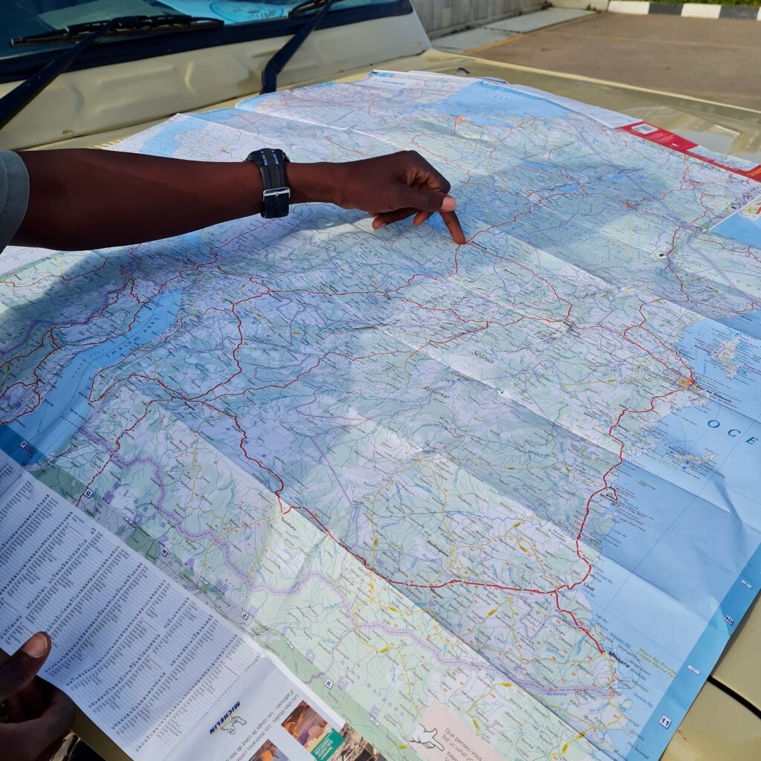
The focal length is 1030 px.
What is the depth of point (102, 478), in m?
0.787
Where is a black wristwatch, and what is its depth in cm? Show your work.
Position in the image: (273, 180)
Opposite edges: (266, 148), (279, 216)
Apparent size = √((279 - 266)² + (216 - 148)²) = 69 px
Physical size ≈ 6.8 cm
Distance = focal length · physical size / apparent size = 1030 · 6.8 / 69 = 101.5 cm
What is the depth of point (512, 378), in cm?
85.8
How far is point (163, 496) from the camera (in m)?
0.776
